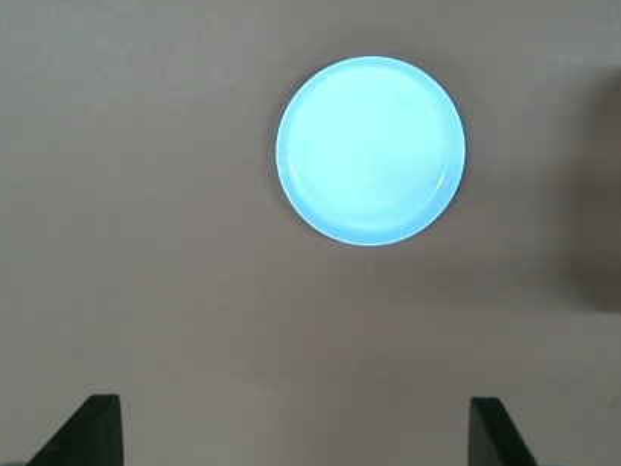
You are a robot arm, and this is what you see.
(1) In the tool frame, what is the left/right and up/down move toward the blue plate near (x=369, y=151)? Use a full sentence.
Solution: Centering the claw on the blue plate means moving it 47 millimeters right and 80 millimeters up.
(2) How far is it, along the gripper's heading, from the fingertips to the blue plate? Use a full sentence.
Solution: Depth-wise, along the approach, the blue plate lies in front of the fingers by 438 millimeters.
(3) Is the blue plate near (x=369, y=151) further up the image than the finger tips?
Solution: Yes.
